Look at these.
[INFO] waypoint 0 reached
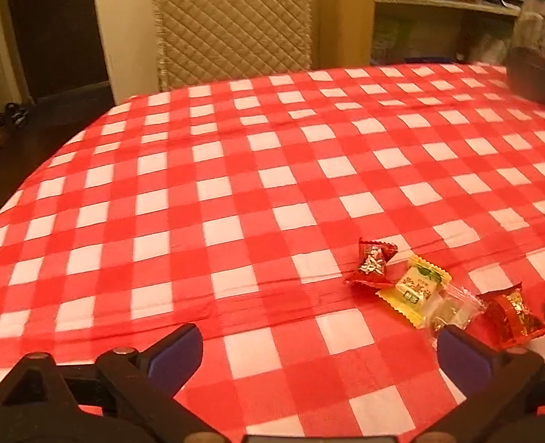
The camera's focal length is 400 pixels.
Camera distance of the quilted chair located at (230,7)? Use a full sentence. The quilted chair located at (230,7) has a depth from the camera of 94.3 cm.
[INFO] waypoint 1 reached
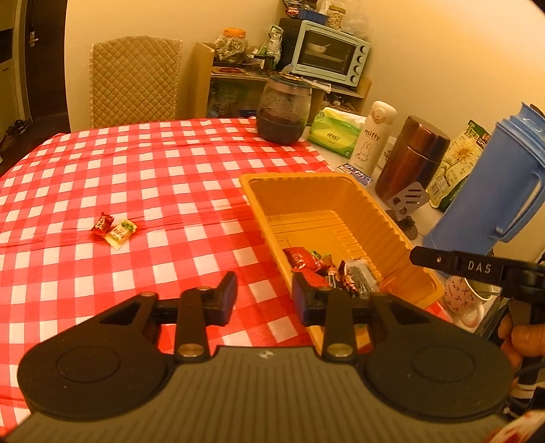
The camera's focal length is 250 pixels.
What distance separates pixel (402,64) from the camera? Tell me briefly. From the lens, pixel (402,64) is about 97.6 cm away.
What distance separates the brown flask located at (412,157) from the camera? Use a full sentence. The range from the camera to the brown flask located at (412,157) is 44.9 cm.
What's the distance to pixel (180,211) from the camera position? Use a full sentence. Relative to the camera, pixel (180,211) sits at a depth of 37.4 cm.
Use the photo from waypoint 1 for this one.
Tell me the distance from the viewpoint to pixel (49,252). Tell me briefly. The distance from the camera to pixel (49,252) is 25.8 cm.
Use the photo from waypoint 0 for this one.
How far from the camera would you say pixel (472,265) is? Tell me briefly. Pixel (472,265) is at a depth of 24.9 cm.
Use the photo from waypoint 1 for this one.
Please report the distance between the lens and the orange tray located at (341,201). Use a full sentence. Along the camera's viewing axis, the orange tray located at (341,201) is 44.4 cm out.
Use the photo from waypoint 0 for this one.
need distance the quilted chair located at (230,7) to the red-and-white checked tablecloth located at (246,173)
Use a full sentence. As the crow flies, the quilted chair located at (230,7) to the red-and-white checked tablecloth located at (246,173) is 79.9 cm.
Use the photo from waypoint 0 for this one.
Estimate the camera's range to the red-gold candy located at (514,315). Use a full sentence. The estimated depth of the red-gold candy located at (514,315) from the camera is 19.7 cm.
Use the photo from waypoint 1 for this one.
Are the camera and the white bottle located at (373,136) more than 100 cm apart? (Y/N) N
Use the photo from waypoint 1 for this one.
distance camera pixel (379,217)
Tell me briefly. The camera sees pixel (379,217) at a depth of 37.6 cm.
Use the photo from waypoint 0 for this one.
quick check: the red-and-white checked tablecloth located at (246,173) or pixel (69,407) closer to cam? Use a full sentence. Comparing the red-and-white checked tablecloth located at (246,173) with pixel (69,407), the nearer to the camera is pixel (69,407).
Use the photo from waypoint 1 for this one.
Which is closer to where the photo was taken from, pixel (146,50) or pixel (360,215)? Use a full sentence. Between pixel (146,50) and pixel (360,215), the one closer to the camera is pixel (360,215).
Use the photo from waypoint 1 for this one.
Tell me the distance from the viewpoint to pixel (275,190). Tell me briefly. The range from the camera to pixel (275,190) is 39.0 cm.
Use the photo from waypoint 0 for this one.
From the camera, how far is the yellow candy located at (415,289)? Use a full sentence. The depth of the yellow candy located at (415,289) is 22.7 cm.
